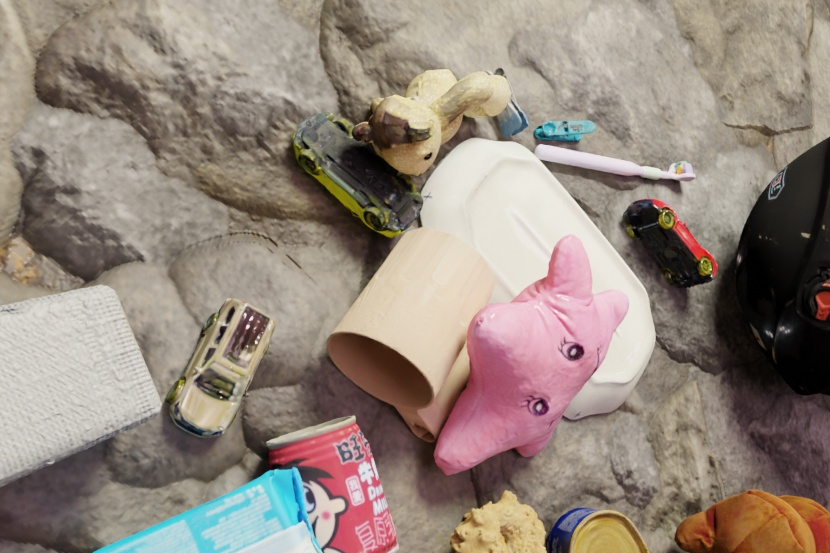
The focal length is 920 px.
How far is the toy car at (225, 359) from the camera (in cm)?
58.5
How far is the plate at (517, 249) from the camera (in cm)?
76.8
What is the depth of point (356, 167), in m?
0.649
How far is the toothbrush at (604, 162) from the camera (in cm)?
84.5
